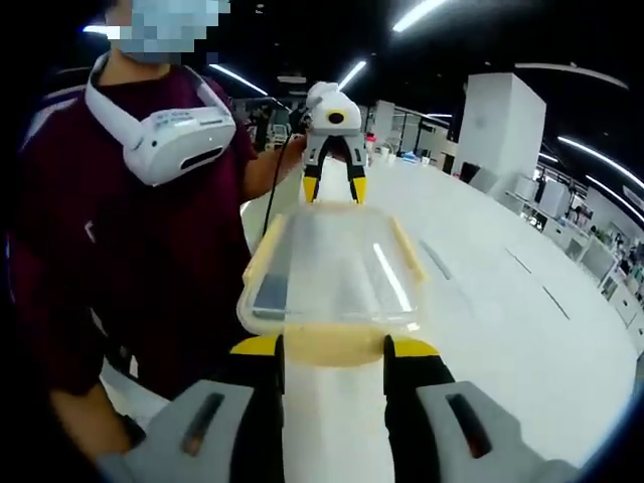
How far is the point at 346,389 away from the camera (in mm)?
164

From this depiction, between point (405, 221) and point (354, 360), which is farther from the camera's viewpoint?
point (405, 221)

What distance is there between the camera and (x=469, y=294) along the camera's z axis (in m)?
0.299

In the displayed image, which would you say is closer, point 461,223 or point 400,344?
point 400,344

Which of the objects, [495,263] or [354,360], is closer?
[354,360]

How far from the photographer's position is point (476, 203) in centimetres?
88.7

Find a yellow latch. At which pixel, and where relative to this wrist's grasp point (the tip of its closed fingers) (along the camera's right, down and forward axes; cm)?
[332, 354], offset (-1.3, 1.3, -0.7)

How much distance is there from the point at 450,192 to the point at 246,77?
6473 millimetres

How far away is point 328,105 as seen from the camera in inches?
10.44

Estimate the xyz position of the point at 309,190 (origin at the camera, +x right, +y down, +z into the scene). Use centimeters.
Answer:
(-3.9, -8.5, 32.0)

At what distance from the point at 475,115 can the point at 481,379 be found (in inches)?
150.93

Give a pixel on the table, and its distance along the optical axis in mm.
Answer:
(503,302), 284 mm

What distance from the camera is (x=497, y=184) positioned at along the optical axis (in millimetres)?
2306

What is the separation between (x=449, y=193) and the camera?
94.2 centimetres

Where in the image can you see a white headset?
(171, 131)

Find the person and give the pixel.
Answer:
(121, 230)

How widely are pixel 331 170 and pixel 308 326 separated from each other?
0.898 metres

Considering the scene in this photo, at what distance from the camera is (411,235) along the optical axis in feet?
1.494

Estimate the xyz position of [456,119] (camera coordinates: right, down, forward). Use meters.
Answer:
(2.258, -2.354, 2.964)

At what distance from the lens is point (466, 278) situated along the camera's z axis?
1.107ft

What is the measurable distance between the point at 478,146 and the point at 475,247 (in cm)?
319.7
